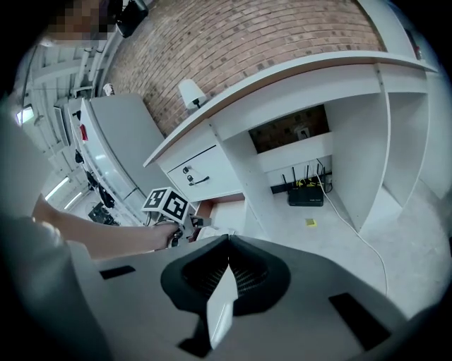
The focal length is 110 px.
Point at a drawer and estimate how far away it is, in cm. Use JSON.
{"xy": [212, 164], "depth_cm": 36.4}
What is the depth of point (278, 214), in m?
0.761
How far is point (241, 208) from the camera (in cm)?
56.0
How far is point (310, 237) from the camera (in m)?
0.523
